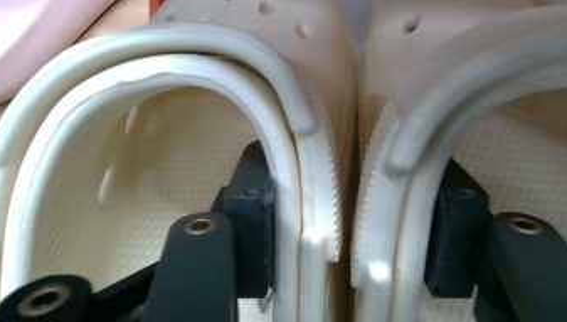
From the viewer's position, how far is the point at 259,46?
0.261ft

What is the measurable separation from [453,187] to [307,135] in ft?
0.10

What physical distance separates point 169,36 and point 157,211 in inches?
3.87

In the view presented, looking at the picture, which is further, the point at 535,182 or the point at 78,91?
the point at 535,182

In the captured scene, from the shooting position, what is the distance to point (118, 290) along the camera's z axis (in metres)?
0.07

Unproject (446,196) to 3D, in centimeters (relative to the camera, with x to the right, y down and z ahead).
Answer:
(3.2, 0.7, 7.0)

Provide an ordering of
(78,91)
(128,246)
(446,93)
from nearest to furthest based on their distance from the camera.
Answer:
(446,93), (78,91), (128,246)

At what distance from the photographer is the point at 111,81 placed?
87mm

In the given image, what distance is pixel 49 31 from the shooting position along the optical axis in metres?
0.27

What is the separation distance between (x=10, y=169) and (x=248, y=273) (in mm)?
66

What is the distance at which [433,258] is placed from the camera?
74 millimetres

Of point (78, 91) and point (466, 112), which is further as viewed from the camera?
point (78, 91)

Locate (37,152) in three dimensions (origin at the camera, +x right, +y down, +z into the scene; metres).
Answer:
(-0.060, -0.002, 0.094)

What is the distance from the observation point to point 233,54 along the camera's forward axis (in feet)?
0.27

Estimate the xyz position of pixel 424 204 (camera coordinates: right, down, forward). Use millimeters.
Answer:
(28, 9, 70)

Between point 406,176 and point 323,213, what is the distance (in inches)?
0.74

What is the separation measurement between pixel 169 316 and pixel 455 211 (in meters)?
0.05

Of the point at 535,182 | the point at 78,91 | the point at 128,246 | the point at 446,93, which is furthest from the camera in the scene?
the point at 128,246

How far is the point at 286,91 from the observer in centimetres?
7.9

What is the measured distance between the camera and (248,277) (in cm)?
7.9

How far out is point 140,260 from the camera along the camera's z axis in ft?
0.50
